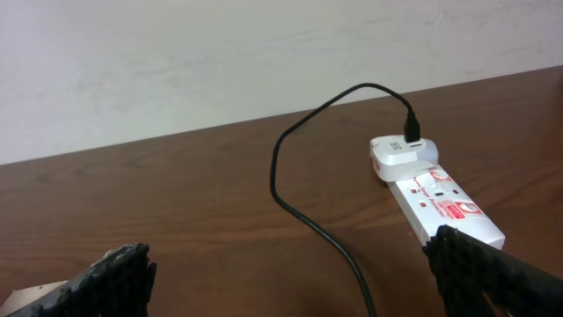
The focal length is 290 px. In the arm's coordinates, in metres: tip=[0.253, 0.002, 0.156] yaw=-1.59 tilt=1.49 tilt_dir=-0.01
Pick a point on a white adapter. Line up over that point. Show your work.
White adapter: at (397, 154)
Going straight down, the gripper lands: below the image
Gap right in the image ≈ 0.119 m
Gap up in the image ≈ 0.221 m
Image right, in the arm's axes = (cos(yaw), sin(yaw)) = (cos(-1.59), sin(-1.59)) = (-0.019, -1.000)
Image up, in the arm's axes = (-sin(yaw), cos(yaw)) = (1.000, -0.019)
Move = gap right × image right + gap up × image up = 0.119 × (-0.019, -1.000) + 0.221 × (1.000, -0.019) = (0.219, -0.123) m
New position = tip + move = (0.253, 0.002) + (0.219, -0.123) = (0.472, -0.121) m
Length of the move = √(0.219² + (-0.123)²) = 0.251 m
Lined up before the move (within 0.02 m)? 0.251 ≥ 0.02, so no
